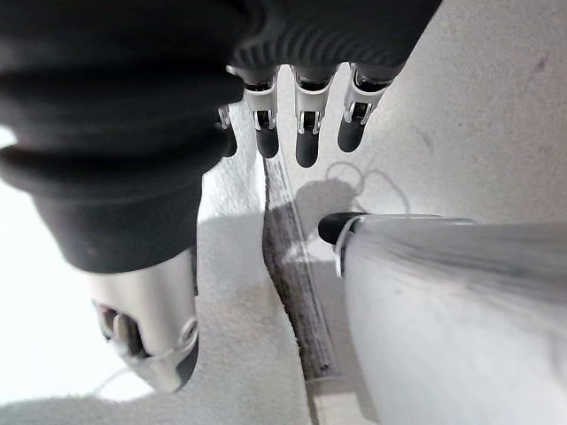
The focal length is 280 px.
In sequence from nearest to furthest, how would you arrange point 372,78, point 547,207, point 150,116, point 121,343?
point 150,116, point 121,343, point 372,78, point 547,207

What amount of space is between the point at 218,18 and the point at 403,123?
0.587 metres

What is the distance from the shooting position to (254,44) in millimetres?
70

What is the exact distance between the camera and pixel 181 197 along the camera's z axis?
76 millimetres

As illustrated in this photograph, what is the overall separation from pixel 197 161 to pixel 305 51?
41mm

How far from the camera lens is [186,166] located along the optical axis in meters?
0.071

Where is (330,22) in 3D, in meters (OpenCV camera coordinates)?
(0.014, -0.049, 0.067)

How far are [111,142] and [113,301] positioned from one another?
45 millimetres

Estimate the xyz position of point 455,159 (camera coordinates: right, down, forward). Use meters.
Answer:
(0.357, -0.128, 0.541)

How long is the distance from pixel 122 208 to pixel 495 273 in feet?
0.508

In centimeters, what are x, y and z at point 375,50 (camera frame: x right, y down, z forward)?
(3.0, -4.9, 7.9)

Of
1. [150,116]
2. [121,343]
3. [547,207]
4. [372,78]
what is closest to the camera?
[150,116]

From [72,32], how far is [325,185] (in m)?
0.566

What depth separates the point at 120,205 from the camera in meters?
0.066

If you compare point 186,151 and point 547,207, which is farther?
point 547,207

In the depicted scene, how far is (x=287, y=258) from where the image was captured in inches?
23.98

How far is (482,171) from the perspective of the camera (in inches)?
21.06

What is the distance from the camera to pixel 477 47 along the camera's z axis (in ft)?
1.696

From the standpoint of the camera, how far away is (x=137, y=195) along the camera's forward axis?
6.6 centimetres

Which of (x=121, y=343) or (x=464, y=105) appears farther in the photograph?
(x=464, y=105)

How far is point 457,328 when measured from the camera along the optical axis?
0.426 ft

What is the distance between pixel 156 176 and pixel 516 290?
5.77 inches

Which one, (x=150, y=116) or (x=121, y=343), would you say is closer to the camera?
(x=150, y=116)
